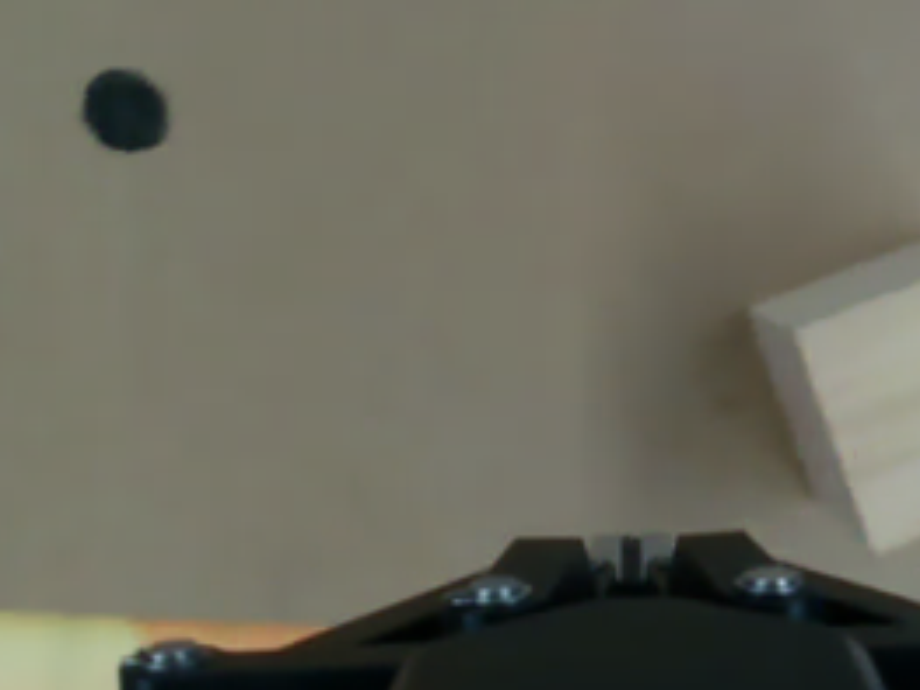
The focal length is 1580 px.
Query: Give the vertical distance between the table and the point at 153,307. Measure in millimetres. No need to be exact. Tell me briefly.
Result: The point at 153,307 is 0mm above the table.
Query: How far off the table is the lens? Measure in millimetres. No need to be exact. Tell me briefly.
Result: The camera is 437mm above the table.
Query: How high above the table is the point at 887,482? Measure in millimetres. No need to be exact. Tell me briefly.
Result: Measured up from the table, the point at 887,482 is at 65mm.
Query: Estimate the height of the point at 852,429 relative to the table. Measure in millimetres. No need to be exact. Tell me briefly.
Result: The point at 852,429 is 65mm above the table.
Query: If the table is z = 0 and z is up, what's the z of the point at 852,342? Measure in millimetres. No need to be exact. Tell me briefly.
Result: Measured up from the table, the point at 852,342 is at 64mm.
